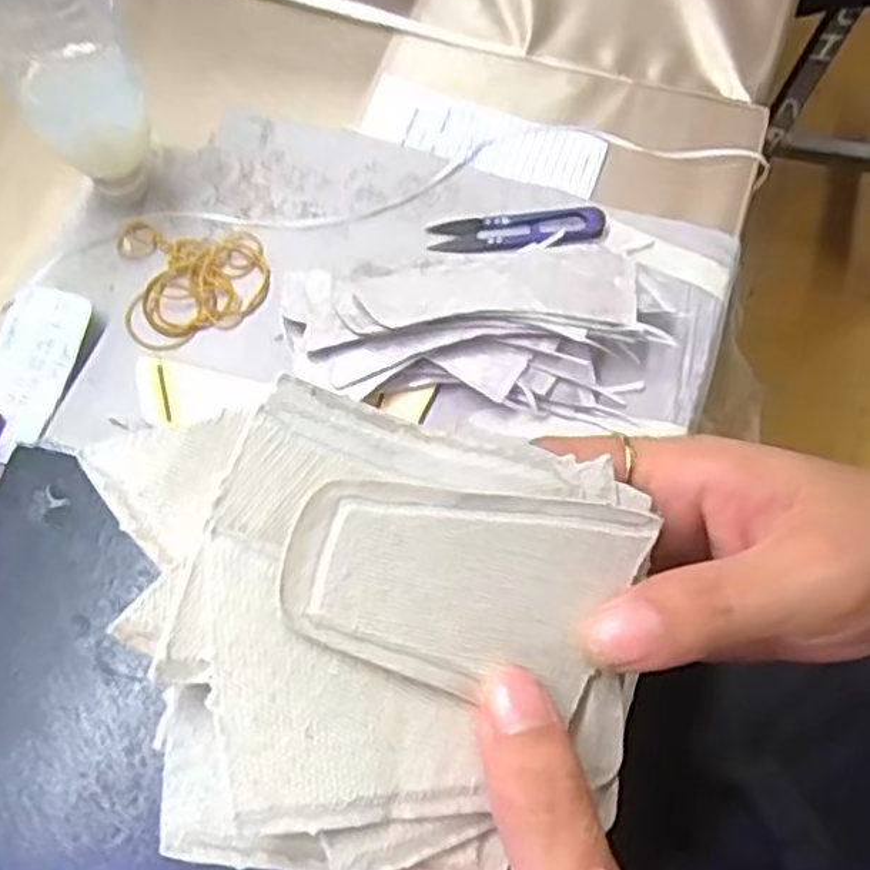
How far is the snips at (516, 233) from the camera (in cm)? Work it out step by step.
Edge pixels: (430, 244), (606, 224)
Physical size ≈ 10.4 cm
Size in pixels = √((606 - 430)² + (244 - 224)²) = 177 px
Focal length ≈ 850 px
Distance = focal length · physical size / size in pixels = 850 · 10.4 / 177 = 49.9 cm
